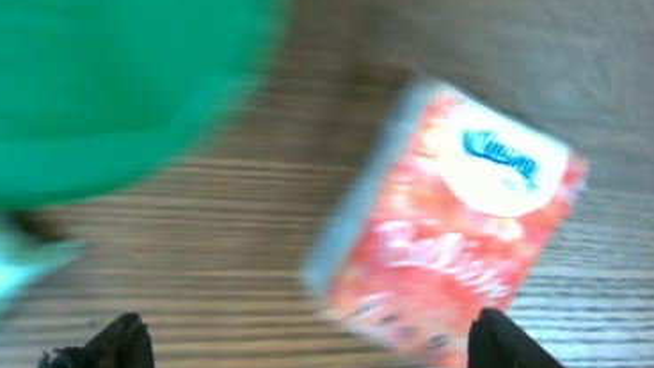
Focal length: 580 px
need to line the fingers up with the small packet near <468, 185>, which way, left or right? Right
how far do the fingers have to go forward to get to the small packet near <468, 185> About 2.0 inches
